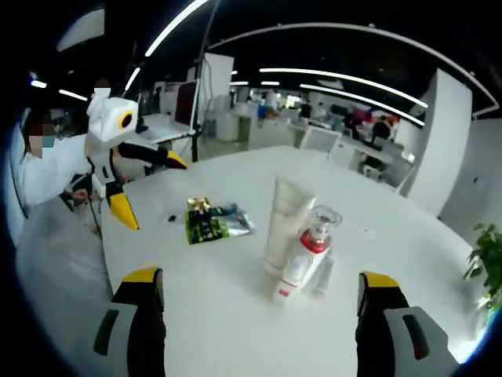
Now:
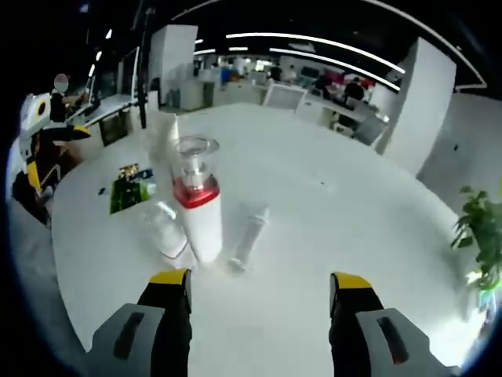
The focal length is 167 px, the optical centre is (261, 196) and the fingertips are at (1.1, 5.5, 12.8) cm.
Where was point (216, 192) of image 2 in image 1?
[328, 243]
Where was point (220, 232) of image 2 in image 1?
[314, 269]
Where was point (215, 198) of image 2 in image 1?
[327, 248]
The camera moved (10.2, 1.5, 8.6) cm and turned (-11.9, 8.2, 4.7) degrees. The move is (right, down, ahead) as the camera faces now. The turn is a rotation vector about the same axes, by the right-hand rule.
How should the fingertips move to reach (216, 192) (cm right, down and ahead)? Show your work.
In image 1: (328, 243)
Lens distortion: too large to triangulate
Depth by eye ≈ 14.3 cm
Right of the camera ≈ -4.0 cm
Down from the camera ≈ -0.3 cm
From the fingertips = (right, down, depth) - fingertips = (-4.0, -0.3, 14.3) - (1.1, 5.5, 12.8) = (-5.1, -5.8, 1.5) cm
Would the fingertips close on that exact spot? no
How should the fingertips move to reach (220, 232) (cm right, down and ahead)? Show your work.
In image 1: (314, 269)
Lens distortion: too large to triangulate
Depth by eye ≈ 18.3 cm
Right of the camera ≈ -4.7 cm
Down from the camera ≈ 4.1 cm
From the fingertips = (right, down, depth) - fingertips = (-4.7, 4.1, 18.3) - (1.1, 5.5, 12.8) = (-5.8, -1.4, 5.5) cm
Would the fingertips close on that exact spot? no
